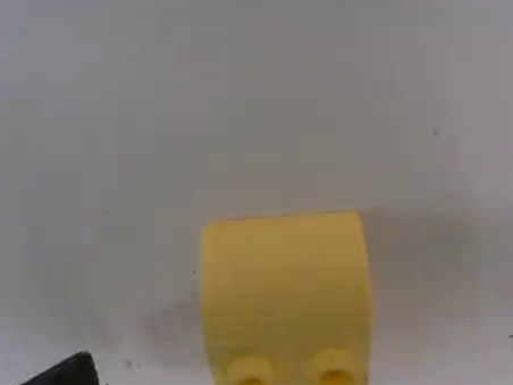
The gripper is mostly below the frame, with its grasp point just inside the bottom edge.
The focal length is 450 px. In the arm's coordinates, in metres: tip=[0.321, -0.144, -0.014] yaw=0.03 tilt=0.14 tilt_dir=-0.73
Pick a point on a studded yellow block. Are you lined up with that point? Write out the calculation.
Studded yellow block: pixel (287, 316)
Going straight down, the gripper lands at: (311, 373)
Error right in the image ≈ -0.004 m
Error up in the image ≈ 0.021 m
Image right, in the arm's axes = (cos(yaw), sin(yaw)) = (cos(0.03), sin(0.03)) = (1.000, 0.030)
Image up, in the arm's axes = (-sin(yaw), cos(yaw)) = (-0.030, 1.000)
Move = error right × image right + error up × image up = -0.004 × (1.000, 0.030) + 0.021 × (-0.030, 1.000) = (-0.005, 0.021) m
Target = tip + move = (0.321, -0.144) + (-0.005, 0.021) = (0.316, -0.123) m
Distance to move = √((-0.005)² + 0.021²) = 0.022 m
Lined up (within 0.02 m)? 0.022 ≥ 0.02, so no
